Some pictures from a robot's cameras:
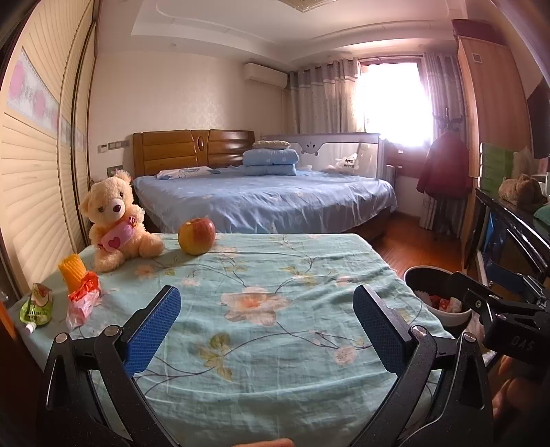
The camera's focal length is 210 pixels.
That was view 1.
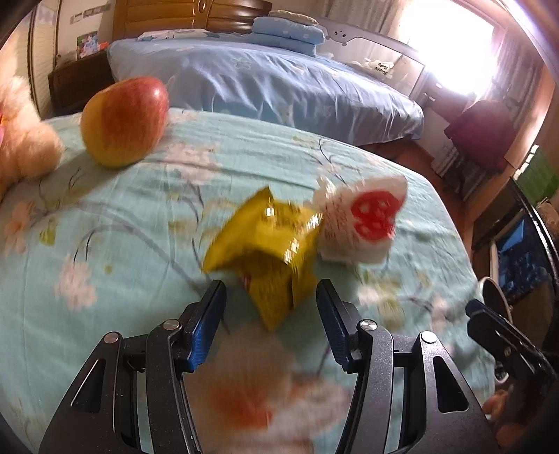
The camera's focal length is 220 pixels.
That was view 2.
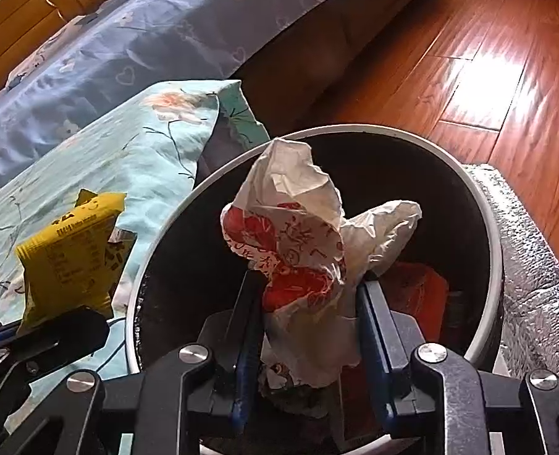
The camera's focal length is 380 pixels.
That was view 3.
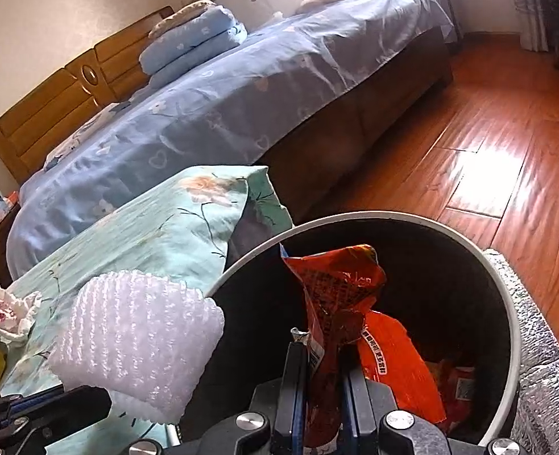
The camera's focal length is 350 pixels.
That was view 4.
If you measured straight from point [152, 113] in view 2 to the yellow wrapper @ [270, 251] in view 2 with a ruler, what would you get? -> 0.5 feet
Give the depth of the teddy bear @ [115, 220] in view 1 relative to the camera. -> 1.2 feet
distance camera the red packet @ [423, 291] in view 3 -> 0.8 feet
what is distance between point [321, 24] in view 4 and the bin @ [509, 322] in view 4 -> 3.5 feet
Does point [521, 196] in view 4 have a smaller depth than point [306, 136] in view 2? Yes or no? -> no
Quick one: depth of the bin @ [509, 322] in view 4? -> 0.4 feet
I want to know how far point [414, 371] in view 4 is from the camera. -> 0.4 feet
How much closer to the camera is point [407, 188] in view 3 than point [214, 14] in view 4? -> 4.2 feet
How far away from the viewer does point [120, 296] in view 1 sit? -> 1.0 feet
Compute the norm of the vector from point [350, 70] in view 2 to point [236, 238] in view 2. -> 6.0 feet
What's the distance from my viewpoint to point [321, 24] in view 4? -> 3.1 feet
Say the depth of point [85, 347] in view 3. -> 0.4 feet
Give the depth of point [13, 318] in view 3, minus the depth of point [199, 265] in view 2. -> 0.3 feet
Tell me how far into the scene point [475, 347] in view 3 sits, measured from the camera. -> 0.4 feet
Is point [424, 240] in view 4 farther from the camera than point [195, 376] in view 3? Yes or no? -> yes
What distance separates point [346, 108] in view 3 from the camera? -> 3.4 feet
